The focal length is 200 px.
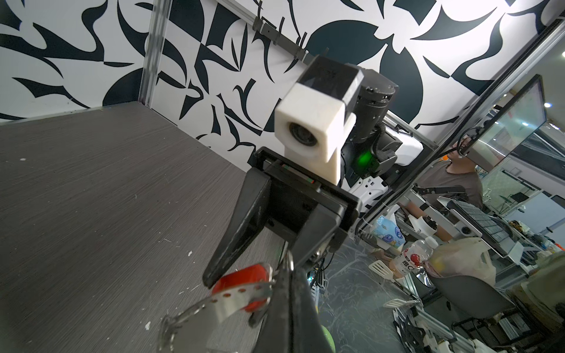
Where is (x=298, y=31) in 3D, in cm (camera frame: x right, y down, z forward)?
(2.8, -40.6, 62.5)

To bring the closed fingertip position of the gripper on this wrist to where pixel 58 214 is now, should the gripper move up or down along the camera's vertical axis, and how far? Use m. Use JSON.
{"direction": "down", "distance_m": 0.030}

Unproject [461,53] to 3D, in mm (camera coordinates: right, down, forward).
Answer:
(499, -313, 573)

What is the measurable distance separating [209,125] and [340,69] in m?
0.802

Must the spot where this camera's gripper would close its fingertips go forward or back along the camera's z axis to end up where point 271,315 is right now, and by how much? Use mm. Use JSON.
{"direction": "back", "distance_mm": 29}

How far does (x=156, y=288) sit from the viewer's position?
372 mm

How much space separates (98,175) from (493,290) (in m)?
1.711

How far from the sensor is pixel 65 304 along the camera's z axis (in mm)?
302

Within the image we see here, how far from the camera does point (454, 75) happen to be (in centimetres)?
59.6

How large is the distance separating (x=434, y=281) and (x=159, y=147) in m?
1.585

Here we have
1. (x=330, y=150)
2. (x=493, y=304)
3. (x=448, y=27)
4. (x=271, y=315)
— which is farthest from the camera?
(x=493, y=304)

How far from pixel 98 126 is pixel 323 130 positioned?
0.761 m

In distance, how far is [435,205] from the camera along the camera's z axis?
0.703 metres

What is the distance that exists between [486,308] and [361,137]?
4.967 feet

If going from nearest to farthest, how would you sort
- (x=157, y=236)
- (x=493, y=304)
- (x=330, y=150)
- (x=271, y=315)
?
(x=271, y=315) < (x=330, y=150) < (x=157, y=236) < (x=493, y=304)

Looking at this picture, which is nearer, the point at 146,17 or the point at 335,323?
the point at 335,323

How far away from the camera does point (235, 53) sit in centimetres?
68.7

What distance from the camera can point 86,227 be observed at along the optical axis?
38.4cm

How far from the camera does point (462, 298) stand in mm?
1131

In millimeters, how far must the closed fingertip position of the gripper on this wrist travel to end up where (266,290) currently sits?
24

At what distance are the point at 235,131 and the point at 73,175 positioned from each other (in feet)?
1.557

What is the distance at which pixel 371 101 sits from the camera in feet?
0.581

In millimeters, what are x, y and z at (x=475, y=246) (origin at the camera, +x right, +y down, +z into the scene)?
(1108, 436, 1175)

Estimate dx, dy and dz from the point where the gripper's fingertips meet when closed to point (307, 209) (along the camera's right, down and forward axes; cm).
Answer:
(1.5, -2.0, 6.4)

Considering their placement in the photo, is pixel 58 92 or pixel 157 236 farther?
pixel 58 92

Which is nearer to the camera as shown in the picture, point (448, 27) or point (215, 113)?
point (448, 27)

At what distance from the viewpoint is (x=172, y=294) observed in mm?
378
